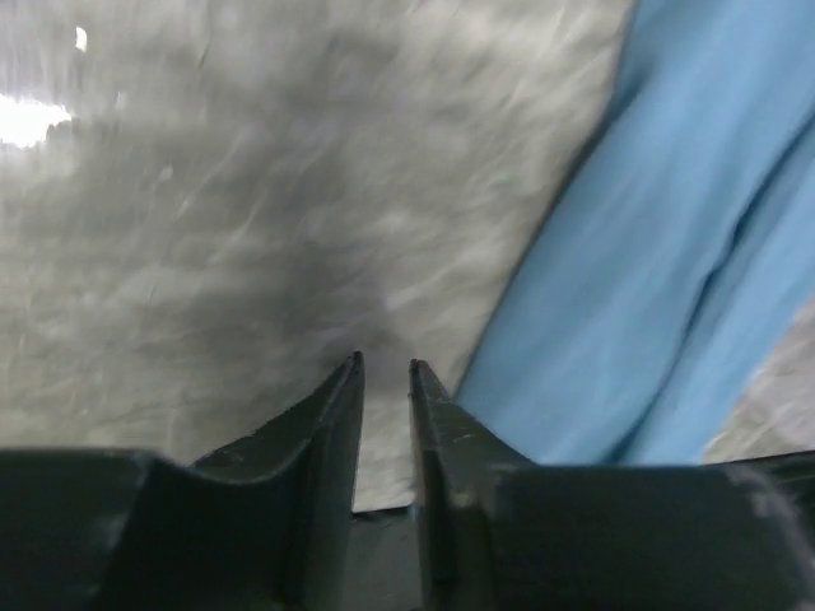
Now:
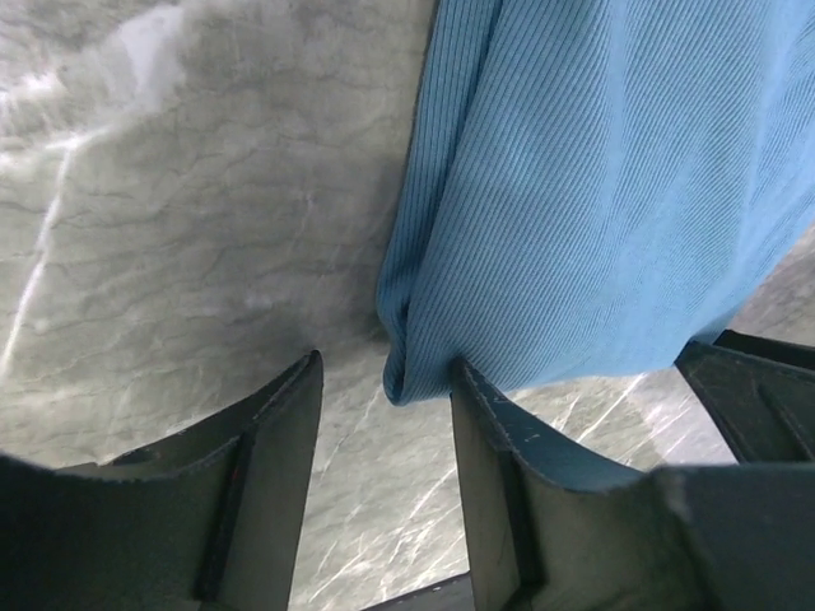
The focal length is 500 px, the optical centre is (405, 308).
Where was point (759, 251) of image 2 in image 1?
out of view
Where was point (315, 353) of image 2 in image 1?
on the gripper
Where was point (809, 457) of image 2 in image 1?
out of view
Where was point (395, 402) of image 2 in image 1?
moved
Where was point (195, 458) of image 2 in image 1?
on the gripper
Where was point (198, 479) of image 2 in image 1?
on the gripper
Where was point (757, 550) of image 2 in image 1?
on the gripper
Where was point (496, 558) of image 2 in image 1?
on the gripper
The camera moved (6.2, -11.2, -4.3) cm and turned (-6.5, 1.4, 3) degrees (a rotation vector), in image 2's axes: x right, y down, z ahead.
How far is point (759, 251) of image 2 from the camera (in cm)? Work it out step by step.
Same point in image 1: out of view, so can't triangulate
Estimated depth ~ 20.3 cm
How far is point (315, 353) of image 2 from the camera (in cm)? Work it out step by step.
Same point in image 1: it moves with the camera, so can't triangulate
Estimated depth ~ 14.4 cm
